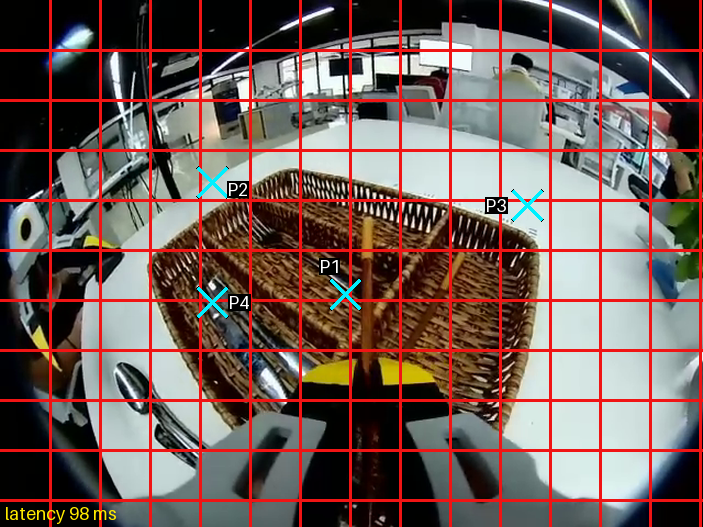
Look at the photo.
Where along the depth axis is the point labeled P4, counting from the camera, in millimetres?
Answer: 201 mm
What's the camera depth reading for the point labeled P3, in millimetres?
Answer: 322 mm
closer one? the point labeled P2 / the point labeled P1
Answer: the point labeled P1
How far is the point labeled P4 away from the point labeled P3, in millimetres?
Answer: 475 mm
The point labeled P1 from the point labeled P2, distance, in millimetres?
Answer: 512 mm
